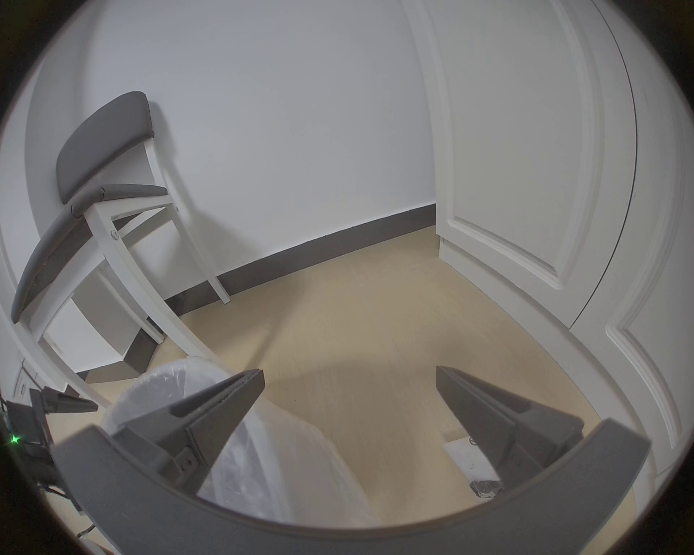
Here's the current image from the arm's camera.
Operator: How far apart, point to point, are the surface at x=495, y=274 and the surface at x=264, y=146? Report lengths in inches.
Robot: about 26.5 in
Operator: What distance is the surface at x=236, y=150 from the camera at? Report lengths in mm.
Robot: about 417 mm
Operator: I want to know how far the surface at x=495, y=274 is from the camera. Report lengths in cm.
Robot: about 34.3 cm
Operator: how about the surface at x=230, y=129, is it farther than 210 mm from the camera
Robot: yes
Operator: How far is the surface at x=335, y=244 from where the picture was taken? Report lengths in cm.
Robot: about 66.2 cm
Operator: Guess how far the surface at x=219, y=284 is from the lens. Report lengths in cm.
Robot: about 56.9 cm
